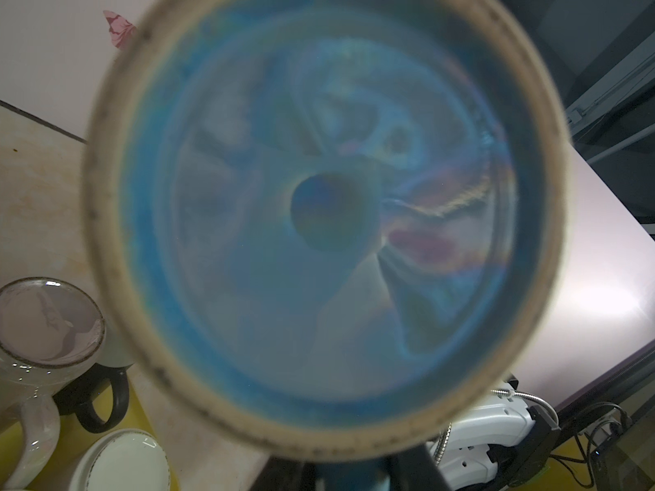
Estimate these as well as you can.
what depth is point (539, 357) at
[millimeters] Depth: 639 mm.
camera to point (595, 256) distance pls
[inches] I'd say 24.9 in.
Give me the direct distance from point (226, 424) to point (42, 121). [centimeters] The distance is about 70.4 cm.
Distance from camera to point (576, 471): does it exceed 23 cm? Yes.
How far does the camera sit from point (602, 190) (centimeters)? Its depth is about 63.9 cm.
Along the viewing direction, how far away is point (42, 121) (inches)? Somewhere near 20.1 in.
